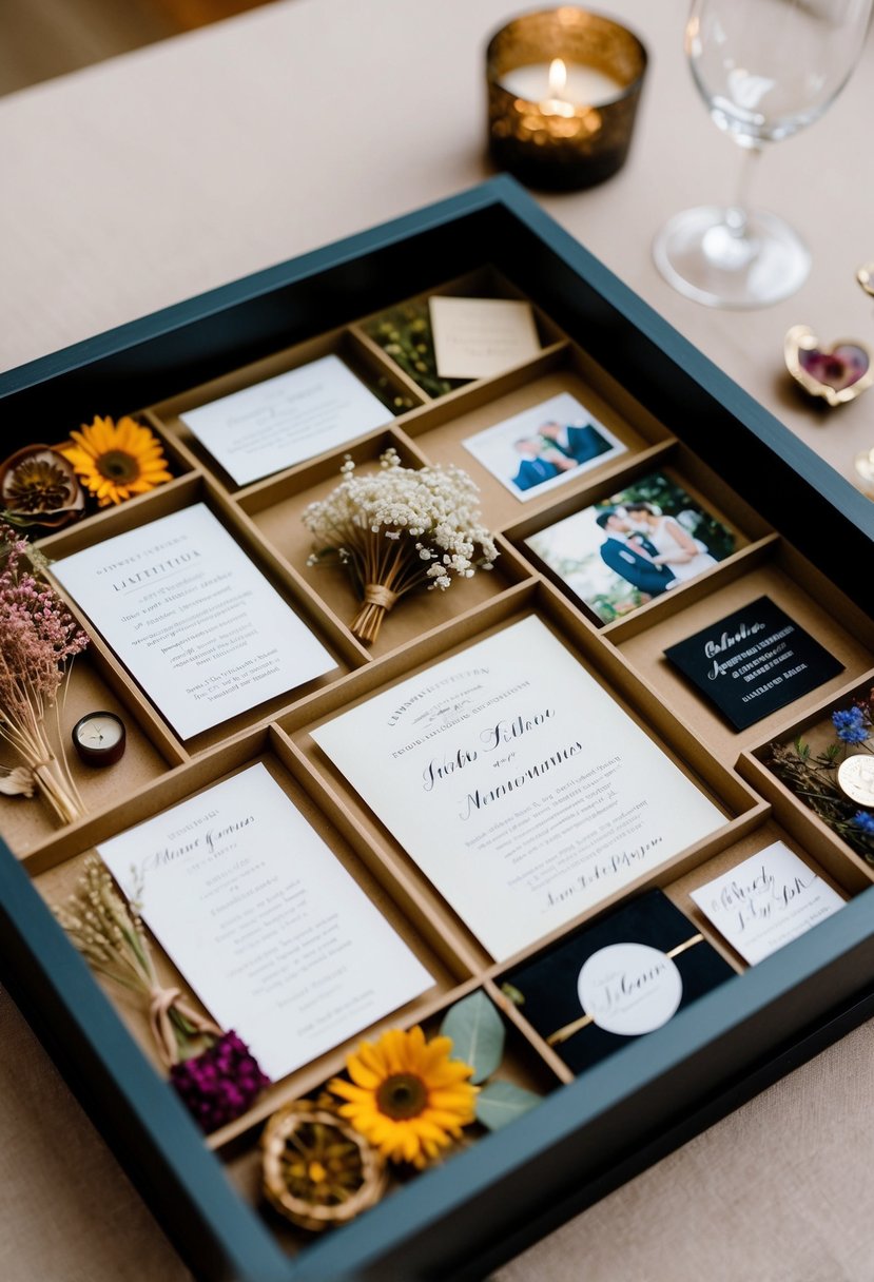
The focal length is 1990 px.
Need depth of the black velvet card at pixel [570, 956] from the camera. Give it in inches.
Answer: I'd say 31.1 in.
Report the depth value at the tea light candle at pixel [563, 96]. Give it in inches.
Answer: 41.7 in.
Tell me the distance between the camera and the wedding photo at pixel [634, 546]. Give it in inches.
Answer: 35.9 in, roughly.
